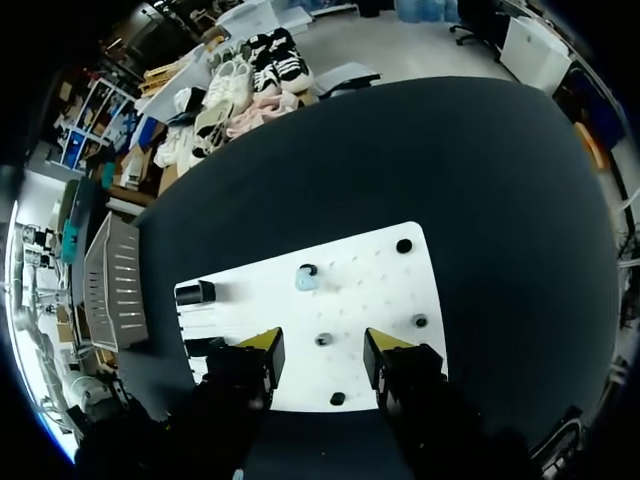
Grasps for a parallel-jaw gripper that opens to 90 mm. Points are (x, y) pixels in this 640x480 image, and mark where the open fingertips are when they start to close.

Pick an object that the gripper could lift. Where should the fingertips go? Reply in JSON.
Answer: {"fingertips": [[297, 291], [330, 268]]}

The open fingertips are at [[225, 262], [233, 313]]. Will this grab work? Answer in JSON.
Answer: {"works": false, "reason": "slips"}

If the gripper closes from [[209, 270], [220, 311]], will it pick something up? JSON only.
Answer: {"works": true}

